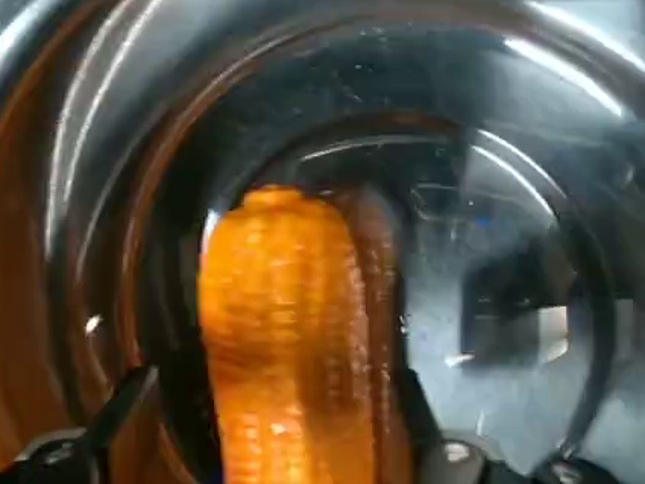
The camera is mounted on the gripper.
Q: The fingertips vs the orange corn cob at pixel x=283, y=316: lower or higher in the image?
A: Lower
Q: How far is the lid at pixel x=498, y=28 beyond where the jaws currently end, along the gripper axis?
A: About 0.031 m
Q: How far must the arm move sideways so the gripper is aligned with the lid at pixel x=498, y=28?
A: Right: 0.066 m
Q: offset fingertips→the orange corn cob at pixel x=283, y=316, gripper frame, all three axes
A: Right: 0.003 m, up: 0.024 m, back: 0.012 m
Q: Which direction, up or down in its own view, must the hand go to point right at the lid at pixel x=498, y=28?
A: Up
